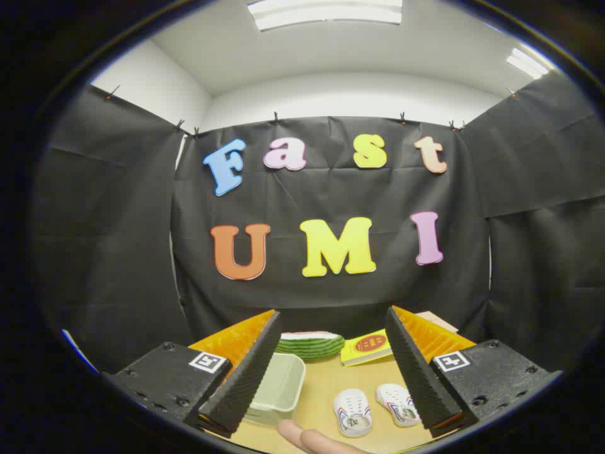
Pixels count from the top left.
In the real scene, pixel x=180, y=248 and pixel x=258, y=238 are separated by 46.1 centimeters, point to point.
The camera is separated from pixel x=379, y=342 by 62.3 centimeters.
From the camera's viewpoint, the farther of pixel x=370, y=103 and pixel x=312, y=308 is pixel x=370, y=103.
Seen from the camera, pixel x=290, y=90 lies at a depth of 115.5 centimeters.
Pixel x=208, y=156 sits 105.0 centimeters from the camera.
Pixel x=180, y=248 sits 94.6 centimeters from the camera.
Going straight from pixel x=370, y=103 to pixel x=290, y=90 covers 59.2 centimeters.
